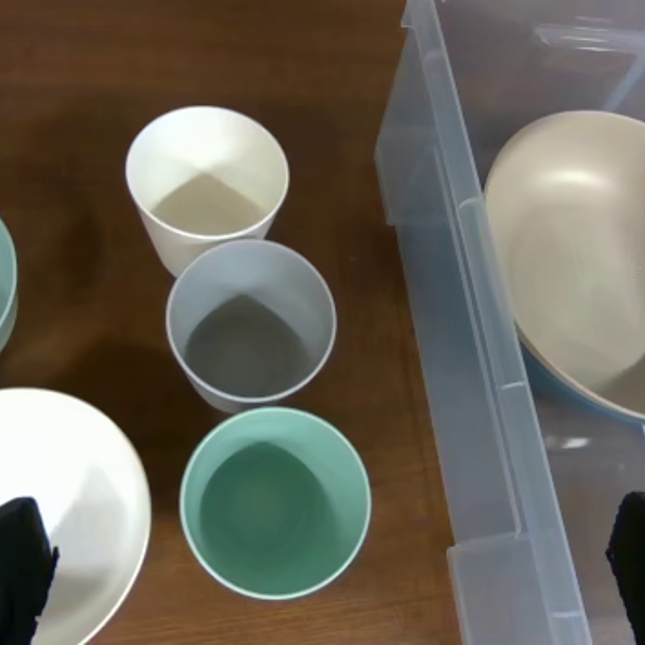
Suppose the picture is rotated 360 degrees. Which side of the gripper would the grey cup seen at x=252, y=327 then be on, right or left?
Left
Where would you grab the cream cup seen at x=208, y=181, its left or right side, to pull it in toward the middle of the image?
Right
